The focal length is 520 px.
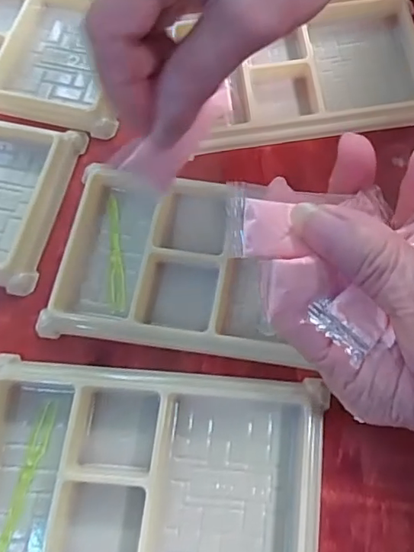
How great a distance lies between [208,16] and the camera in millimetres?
170

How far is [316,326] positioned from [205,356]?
75 mm

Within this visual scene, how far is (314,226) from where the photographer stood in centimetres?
16.6

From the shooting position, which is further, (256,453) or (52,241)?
(52,241)

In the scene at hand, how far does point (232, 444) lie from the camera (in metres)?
0.23

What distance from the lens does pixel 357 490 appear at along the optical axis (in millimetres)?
216

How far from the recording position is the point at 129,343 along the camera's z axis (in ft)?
0.79

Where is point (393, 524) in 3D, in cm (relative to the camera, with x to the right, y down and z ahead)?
(7.3, 9.3, 21.2)

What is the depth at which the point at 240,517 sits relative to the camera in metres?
0.22

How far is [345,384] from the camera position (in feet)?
0.56

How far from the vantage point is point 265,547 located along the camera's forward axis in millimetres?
216

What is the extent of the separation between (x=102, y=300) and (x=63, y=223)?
0.04 metres

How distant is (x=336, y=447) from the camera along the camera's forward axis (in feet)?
0.72

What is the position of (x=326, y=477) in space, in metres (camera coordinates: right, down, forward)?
(0.049, 0.077, 0.218)

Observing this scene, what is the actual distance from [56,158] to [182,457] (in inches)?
5.67

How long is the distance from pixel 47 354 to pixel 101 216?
0.208ft

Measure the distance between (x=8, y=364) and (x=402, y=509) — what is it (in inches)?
6.59

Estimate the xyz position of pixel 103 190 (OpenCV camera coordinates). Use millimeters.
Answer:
(-48, -43, 253)
